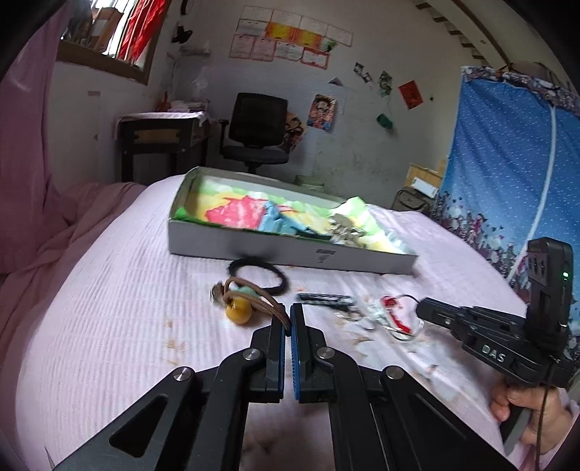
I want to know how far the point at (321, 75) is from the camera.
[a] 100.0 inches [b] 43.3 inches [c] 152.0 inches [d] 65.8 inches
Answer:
d
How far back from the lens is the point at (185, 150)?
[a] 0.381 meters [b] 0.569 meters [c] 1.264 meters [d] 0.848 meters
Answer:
d
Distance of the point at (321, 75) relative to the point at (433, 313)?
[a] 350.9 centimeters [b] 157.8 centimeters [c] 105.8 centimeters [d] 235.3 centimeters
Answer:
d
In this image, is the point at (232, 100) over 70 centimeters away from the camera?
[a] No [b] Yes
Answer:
b
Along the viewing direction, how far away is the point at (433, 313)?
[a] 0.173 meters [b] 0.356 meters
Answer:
a
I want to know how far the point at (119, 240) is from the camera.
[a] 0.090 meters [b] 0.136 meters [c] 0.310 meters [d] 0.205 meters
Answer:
d
